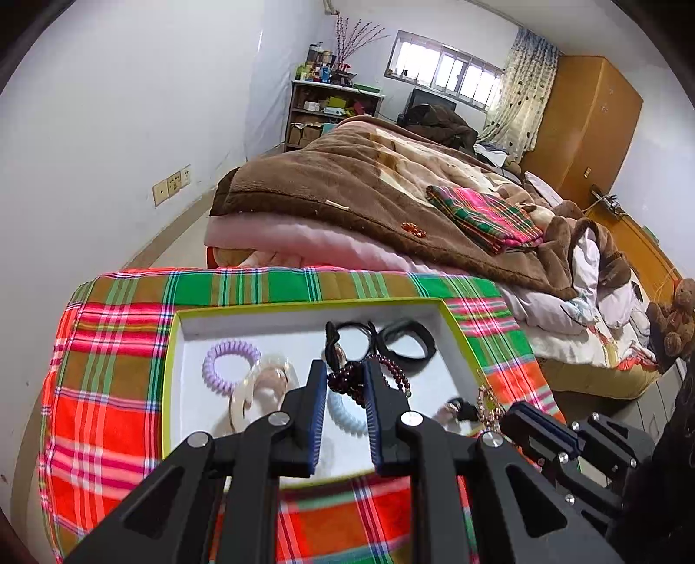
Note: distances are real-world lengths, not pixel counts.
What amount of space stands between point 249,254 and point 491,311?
0.402 metres

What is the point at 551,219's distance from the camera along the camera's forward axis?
711mm

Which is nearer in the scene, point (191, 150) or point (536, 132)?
point (191, 150)

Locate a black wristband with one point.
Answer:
(408, 341)

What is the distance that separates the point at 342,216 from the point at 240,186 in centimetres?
18.8

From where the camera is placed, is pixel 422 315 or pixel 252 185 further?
pixel 252 185

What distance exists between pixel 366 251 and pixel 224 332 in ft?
0.886

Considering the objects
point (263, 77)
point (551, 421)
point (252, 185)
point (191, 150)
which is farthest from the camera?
point (263, 77)

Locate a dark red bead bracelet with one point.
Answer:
[347, 380]

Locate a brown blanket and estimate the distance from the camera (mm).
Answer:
(347, 182), 492 mm

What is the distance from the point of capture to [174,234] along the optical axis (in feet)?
3.383

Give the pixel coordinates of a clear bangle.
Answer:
(260,390)

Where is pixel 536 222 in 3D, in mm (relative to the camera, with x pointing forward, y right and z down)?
(755, 701, -277)

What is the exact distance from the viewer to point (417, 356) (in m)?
0.268

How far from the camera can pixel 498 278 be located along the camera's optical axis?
1.598ft

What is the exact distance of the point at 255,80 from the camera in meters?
1.121

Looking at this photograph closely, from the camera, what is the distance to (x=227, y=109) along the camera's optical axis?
3.394ft

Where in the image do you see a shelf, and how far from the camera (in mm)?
(329, 113), 1777 mm

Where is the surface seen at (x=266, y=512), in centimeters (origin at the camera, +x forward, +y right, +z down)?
(4.5, -1.8, 4.9)

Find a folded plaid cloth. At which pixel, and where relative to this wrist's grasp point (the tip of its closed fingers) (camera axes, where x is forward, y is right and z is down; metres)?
[482,213], offset (0.554, 0.413, -0.288)

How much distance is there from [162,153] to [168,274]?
2.907ft

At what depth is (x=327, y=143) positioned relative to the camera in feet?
2.310

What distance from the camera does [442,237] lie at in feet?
1.771
